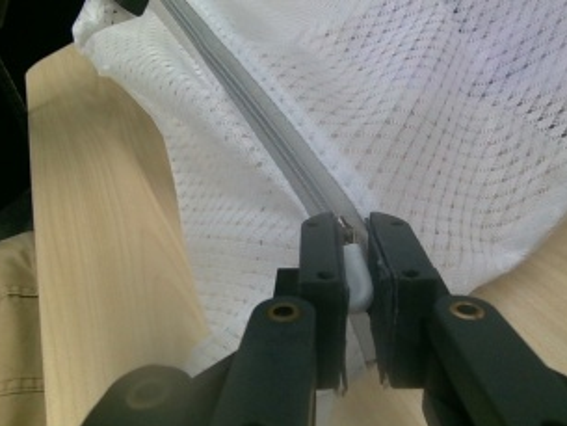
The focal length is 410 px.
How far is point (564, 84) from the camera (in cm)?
17.8
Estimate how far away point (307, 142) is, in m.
0.16
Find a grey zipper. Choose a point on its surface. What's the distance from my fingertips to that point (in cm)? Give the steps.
Where the fingertips would meet: at (349, 246), depth: about 11.2 cm
Grey zipper: at (322, 196), depth: about 14.0 cm
Ahead = object depth - fingertip depth = 14.0 - 11.2 = 2.8 cm
Right of the fingertips: about -0.7 cm
Down from the fingertips: about -1.6 cm
Total distance = sqrt(ahead^2 + right^2 + down^2) = sqrt(2.8^2 + (-0.7)^2 + (-1.6)^2) = 3.3 cm
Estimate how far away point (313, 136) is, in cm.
16.5
